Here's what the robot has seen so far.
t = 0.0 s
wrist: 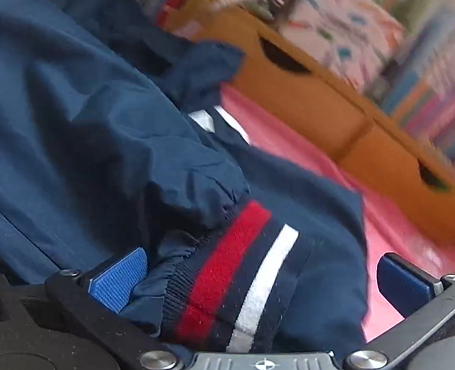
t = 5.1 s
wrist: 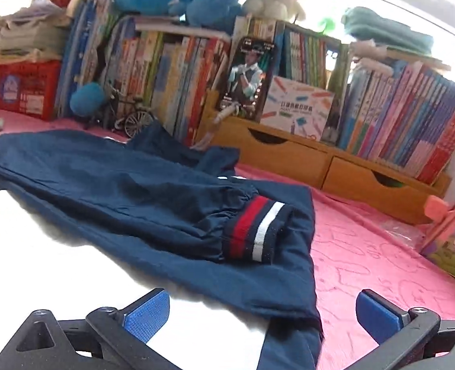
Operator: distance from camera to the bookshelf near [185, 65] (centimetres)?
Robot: 57.5 cm
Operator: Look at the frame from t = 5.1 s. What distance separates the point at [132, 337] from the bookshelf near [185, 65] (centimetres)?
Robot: 58.3 cm
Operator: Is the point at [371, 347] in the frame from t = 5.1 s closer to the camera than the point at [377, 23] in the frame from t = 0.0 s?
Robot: Yes
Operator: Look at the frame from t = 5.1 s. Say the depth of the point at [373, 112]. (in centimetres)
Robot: 49.9 cm
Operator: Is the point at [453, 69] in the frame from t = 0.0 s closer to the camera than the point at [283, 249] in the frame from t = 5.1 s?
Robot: No
